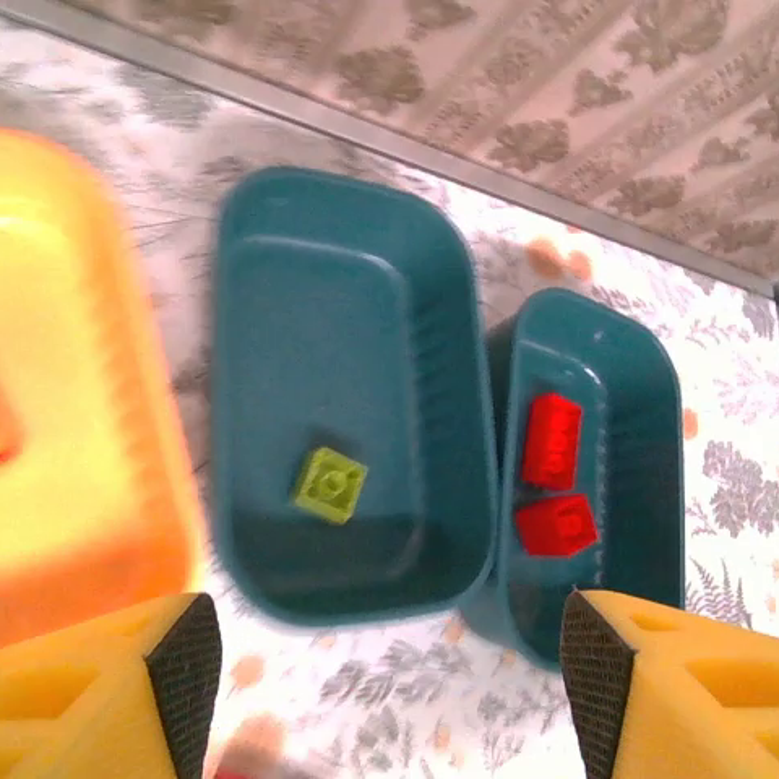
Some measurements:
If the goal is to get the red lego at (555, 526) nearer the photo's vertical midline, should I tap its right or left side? Right
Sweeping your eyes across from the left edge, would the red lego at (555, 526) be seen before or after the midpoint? After
